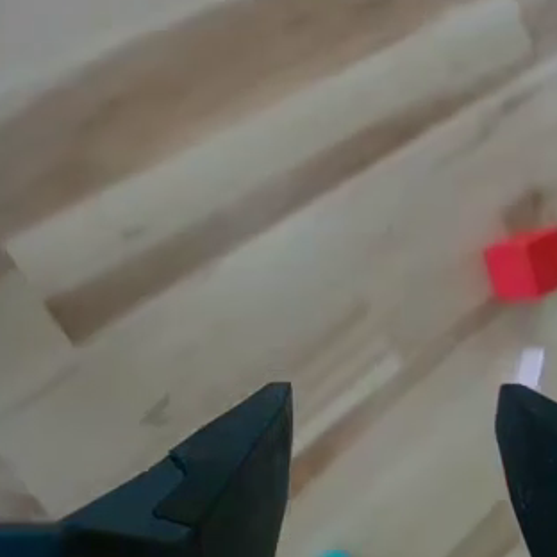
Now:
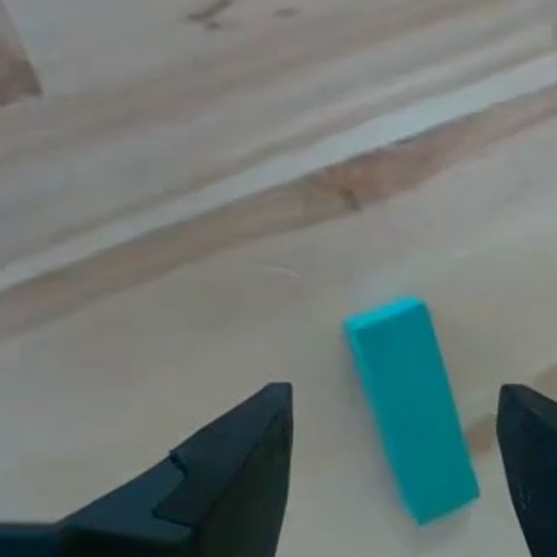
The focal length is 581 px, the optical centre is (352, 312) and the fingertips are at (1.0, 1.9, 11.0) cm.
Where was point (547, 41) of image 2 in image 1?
[386, 346]
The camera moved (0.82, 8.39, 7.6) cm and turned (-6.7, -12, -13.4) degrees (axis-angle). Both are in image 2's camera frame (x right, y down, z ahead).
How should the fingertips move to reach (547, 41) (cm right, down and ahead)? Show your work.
Same point in image 1: (386, 346)
Lens distortion: small
Without the rotation = (386, 346) rotated by (6.7, 12, 13.4) degrees = (509, 300)
Parallax in y = 300 − 41 = 259 px
Pixels from centre = 300 − 312 = -12 px
Depth = (focal length × move down − pixels from centre × move ahead) / parallax = (581 × 8.39 − (-12) × 7.6) / 259 = (4874.59 − (-91.2)) / 259 = 4965.79 / 259 = 19.2 cm
Right of the camera = (x − centre x) × depth / focal length = (547 − 352) × 19.2 / 581 = 6.4 cm
Down from the camera = (y − centre y) × depth / focal length = (41 − 312) × 19.2 / 581 = -9.0 cm
Offset = (right, down, depth) − fingertips = (6.4, -9.0, 19.2) − (1.0, 1.9, 11.0) = (5.4, -10.9, 8.2) cm
Between the fingers? no
